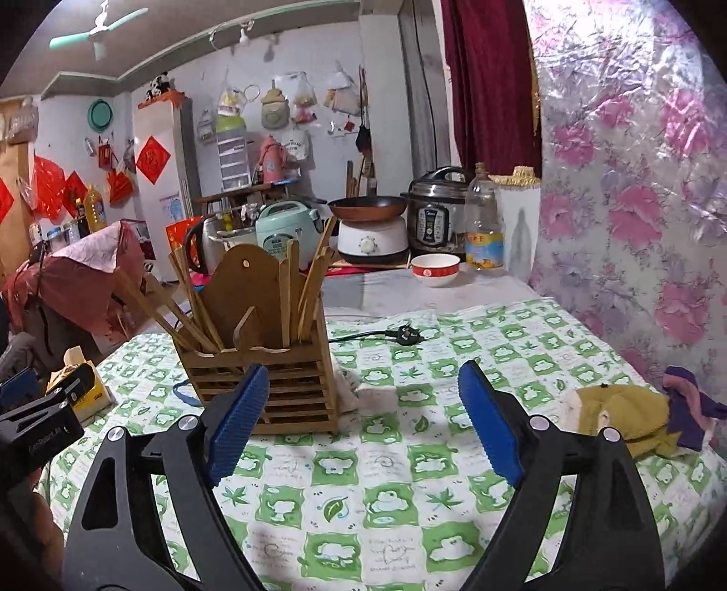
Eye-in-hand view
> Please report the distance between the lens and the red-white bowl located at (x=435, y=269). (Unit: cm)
62.3 centimetres
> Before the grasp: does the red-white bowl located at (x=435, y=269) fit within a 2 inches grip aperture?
No
